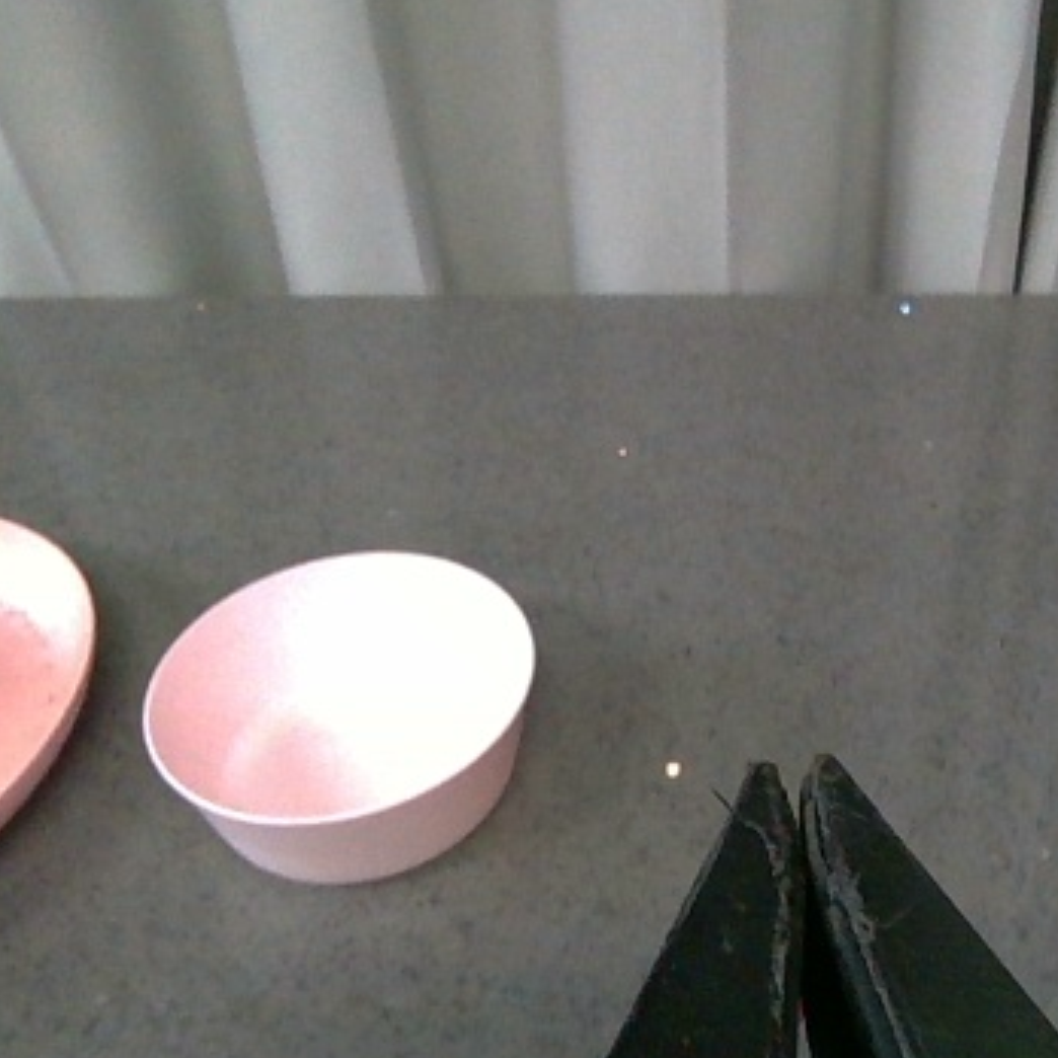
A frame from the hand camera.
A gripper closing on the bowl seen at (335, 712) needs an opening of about 12.0 centimetres.
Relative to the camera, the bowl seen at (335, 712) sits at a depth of 42.4 centimetres.
